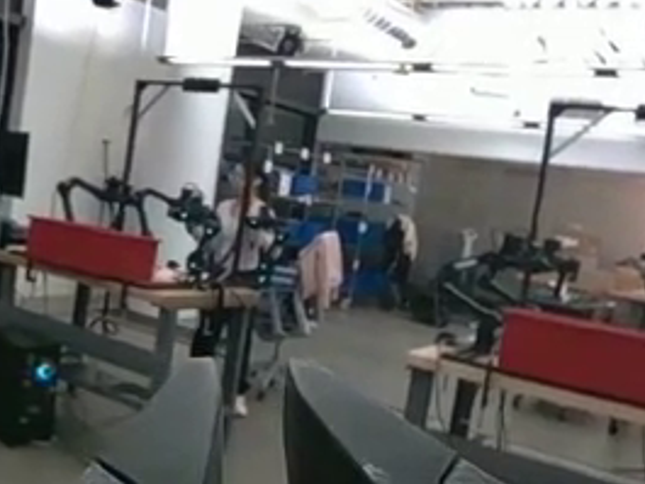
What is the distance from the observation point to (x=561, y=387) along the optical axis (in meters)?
2.761

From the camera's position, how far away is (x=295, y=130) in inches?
227.54

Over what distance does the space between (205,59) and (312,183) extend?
1159 millimetres

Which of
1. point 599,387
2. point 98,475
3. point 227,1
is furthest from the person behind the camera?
point 227,1

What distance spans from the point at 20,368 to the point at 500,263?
2.141 m

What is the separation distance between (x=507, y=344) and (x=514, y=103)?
121.91 inches

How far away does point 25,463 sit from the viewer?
331.3 centimetres

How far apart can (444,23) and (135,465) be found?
5862 millimetres

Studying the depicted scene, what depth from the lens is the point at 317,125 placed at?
5783mm

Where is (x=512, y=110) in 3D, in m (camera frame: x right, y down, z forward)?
(1.243, -0.882, 5.622)

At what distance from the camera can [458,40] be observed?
18.590 feet

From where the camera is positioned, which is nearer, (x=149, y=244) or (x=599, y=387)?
(x=599, y=387)

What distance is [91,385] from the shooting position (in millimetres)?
3869

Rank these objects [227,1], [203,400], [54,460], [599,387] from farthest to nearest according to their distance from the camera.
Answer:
[227,1] > [54,460] > [599,387] > [203,400]

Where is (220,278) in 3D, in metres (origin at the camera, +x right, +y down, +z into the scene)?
(-0.517, 0.181, 3.932)

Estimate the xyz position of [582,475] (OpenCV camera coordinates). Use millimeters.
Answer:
(860, 787, 2826)

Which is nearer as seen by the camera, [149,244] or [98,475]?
[98,475]

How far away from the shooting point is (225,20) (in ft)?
18.312

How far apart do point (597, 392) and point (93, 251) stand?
7.118ft

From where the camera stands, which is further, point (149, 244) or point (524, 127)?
point (524, 127)

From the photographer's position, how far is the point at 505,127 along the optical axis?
564.1 centimetres

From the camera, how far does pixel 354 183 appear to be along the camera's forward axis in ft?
18.858

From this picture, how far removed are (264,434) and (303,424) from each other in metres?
4.377
